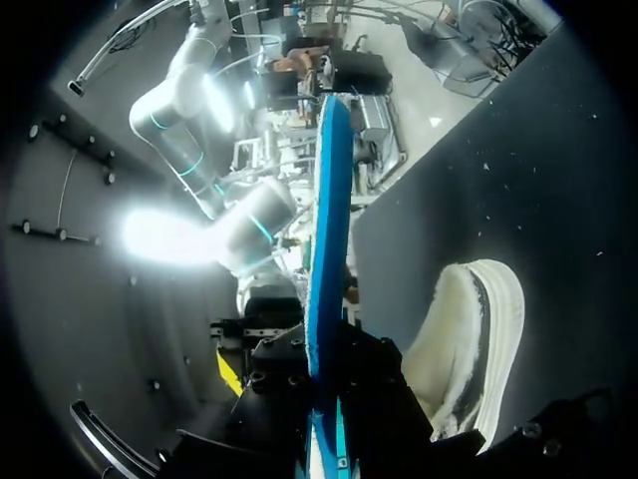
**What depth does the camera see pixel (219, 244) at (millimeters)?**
About 327 millimeters

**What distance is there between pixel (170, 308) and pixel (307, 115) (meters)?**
About 3.338 meters

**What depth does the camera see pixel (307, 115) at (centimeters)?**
About 210.6 centimeters

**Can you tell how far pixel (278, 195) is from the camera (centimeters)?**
About 34.6 centimeters

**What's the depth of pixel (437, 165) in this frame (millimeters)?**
About 207 millimeters

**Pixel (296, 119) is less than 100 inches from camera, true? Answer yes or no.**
No

